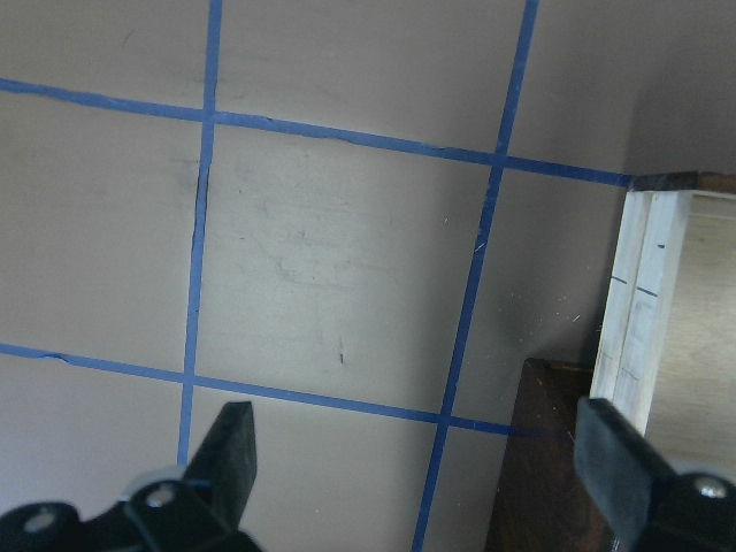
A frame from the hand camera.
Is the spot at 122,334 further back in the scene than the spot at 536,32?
Yep

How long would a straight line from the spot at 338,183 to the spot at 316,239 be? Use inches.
The distance separating the spot at 338,183 and the spot at 316,239 is roughly 2.0 inches.

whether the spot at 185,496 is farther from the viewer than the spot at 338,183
Nope

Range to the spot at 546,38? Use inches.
The spot at 546,38 has a depth from the camera of 16.3 inches.

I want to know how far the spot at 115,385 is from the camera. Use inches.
The z-distance from the camera to the spot at 115,385 is 19.7 inches.

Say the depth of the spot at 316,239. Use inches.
Relative to the camera, the spot at 316,239 sits at a depth of 18.1 inches.

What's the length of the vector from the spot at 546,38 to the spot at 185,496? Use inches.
The vector from the spot at 546,38 to the spot at 185,496 has a length of 16.5 inches.

